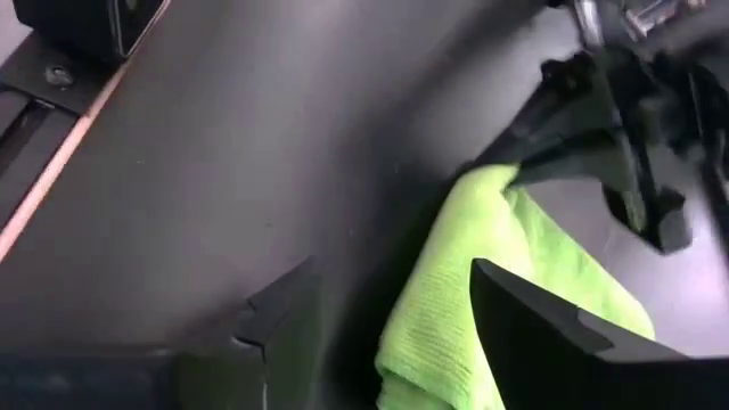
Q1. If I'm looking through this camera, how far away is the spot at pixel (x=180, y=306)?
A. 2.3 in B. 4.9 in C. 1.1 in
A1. B

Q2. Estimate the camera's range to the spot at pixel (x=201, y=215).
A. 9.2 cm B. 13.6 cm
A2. B

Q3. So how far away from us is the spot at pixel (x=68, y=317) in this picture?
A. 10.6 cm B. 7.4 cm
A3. A

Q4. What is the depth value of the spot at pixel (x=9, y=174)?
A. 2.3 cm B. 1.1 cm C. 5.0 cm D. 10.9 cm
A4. D

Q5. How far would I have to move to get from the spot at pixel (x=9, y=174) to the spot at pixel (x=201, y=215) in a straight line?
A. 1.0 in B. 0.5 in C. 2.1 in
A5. C

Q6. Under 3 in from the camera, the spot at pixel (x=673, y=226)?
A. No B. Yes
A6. A

